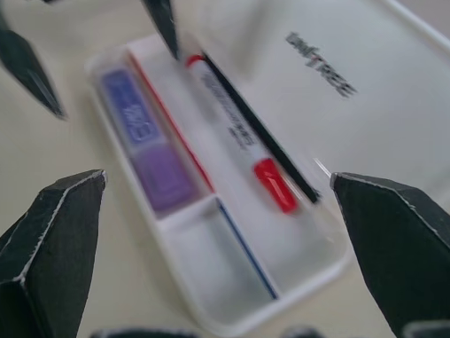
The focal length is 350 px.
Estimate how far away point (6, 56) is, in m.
0.180
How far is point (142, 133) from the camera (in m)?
0.214
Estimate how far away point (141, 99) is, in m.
0.230
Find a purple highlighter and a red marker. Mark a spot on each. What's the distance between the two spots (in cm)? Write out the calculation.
Purple highlighter: at (165, 179), depth ~ 19.6 cm
Red marker: at (259, 159), depth ~ 20.7 cm
Difference across the image ~ 5.6 cm
Depth difference = 20.7 - 19.6 = 1.1 cm
Straight-line distance = sqrt(difference across the image**2 + depth difference**2) = sqrt(5.6**2 + 1.1**2) = 5.7 cm
